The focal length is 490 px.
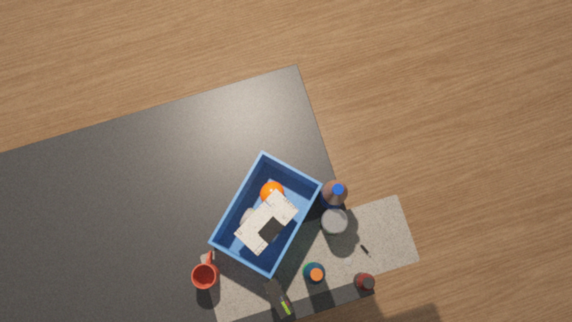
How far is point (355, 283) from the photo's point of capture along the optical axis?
4.619 ft

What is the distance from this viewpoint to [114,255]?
1466 millimetres

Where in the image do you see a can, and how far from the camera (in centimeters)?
[333,222], 137.4 centimeters

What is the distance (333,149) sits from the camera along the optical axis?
2.328 m

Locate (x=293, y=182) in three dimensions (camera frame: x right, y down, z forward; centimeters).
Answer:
(2.4, 6.6, 150.4)

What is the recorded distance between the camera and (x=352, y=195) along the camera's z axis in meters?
2.286

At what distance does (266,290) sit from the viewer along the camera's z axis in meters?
1.268

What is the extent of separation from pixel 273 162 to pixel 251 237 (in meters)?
0.237

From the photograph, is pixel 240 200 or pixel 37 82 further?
pixel 37 82

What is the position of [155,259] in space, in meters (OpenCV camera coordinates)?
(-0.390, 0.295, 1.463)

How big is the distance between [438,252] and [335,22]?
1.218 meters

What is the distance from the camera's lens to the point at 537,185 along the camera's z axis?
2294 millimetres

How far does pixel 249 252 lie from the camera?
4.799 feet

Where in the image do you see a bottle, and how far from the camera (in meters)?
(364, 281), 1.325 meters

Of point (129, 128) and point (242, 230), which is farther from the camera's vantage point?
point (129, 128)

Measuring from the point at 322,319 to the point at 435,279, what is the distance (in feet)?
1.773

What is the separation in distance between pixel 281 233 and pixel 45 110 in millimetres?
1527

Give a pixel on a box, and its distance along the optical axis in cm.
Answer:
[266, 222], 134.9 cm

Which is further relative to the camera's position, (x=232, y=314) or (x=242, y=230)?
(x=232, y=314)

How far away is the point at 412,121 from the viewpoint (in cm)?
235.5
